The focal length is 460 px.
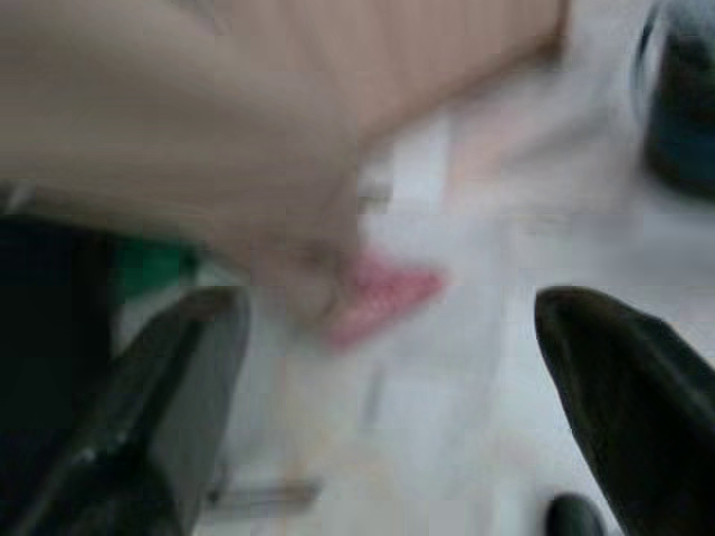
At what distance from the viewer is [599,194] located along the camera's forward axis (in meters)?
0.838

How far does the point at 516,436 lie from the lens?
2.146 feet

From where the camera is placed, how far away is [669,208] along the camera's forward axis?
0.811 metres

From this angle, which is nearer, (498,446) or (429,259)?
(498,446)

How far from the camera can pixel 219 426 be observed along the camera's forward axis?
84 millimetres

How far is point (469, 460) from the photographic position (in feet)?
2.149

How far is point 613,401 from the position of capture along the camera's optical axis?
0.238 ft

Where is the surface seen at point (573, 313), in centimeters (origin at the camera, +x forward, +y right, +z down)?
(8.5, 4.0, 0.8)

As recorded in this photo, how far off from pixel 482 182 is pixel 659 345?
2.886ft

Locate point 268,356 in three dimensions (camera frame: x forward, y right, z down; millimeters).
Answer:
(871, -174, 167)

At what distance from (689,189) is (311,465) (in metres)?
0.776

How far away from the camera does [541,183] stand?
87.1 cm

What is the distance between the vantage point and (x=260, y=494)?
0.752m

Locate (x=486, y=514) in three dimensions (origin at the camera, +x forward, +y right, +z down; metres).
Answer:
(0.614, 0.174, 0.333)

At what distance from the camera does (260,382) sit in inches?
33.53

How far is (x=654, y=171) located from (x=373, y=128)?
1.636 feet

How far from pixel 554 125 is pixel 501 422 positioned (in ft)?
2.013

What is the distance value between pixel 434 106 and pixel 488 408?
1.875ft

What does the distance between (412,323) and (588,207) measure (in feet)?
1.287

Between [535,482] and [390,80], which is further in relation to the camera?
[390,80]

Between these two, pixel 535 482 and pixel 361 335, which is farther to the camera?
pixel 361 335
